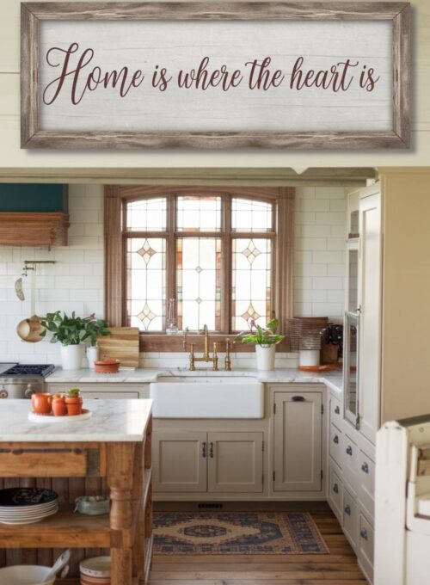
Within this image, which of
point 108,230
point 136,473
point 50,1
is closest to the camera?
point 50,1

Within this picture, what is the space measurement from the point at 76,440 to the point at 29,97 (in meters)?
1.91

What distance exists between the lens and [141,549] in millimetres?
4273

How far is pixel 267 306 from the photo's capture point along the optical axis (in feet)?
23.9

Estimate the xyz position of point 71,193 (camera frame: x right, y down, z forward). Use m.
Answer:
(-1.32, -0.90, 7.07)

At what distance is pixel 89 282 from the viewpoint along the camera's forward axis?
710cm

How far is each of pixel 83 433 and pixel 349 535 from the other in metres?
2.66

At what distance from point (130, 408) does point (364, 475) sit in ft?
5.47

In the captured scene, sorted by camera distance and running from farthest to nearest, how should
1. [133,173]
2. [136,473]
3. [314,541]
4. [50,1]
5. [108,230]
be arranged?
[108,230] → [314,541] → [136,473] → [133,173] → [50,1]

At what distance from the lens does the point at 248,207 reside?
723 cm

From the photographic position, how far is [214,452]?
21.2 feet

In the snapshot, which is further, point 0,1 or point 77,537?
point 77,537

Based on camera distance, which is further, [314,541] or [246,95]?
[314,541]

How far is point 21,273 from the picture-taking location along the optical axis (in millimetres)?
7047

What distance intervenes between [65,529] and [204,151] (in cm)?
225

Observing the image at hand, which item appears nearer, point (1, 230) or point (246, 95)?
point (246, 95)

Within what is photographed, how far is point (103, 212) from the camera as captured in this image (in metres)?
7.08

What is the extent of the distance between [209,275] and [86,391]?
1662mm

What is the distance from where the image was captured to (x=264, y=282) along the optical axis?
23.9ft

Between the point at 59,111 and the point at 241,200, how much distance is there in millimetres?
5100

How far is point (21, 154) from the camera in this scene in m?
2.20

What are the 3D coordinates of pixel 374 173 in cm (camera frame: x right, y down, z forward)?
(81, -60, 390)

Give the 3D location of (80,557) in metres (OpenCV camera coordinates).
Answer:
(-0.73, 1.44, 4.19)
